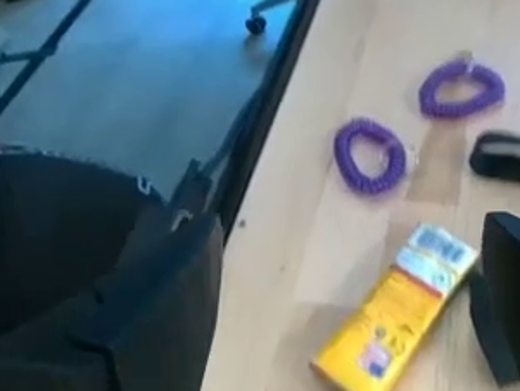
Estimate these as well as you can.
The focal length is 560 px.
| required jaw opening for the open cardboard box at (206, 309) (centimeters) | no open cardboard box visible |
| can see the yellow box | true |
